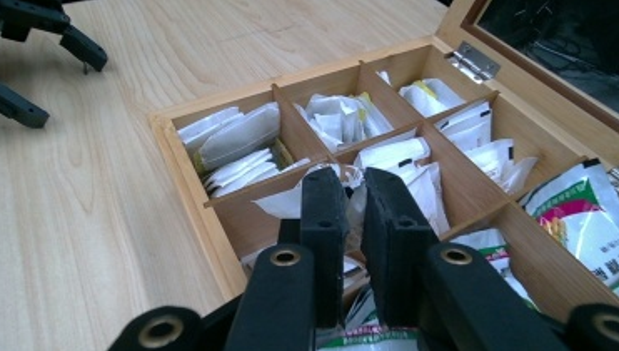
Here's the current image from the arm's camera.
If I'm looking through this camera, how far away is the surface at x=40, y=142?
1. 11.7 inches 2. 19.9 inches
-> 1. 11.7 inches
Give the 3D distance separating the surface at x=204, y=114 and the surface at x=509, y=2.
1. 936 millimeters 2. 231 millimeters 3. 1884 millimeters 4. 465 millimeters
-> 2. 231 millimeters
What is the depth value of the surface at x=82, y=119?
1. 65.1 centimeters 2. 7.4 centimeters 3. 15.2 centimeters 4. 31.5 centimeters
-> 4. 31.5 centimeters
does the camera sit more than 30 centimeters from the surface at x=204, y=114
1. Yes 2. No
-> 2. No
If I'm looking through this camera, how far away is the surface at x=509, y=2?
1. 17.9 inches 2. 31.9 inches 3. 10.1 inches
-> 3. 10.1 inches
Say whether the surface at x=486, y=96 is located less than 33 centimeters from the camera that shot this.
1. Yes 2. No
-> 1. Yes
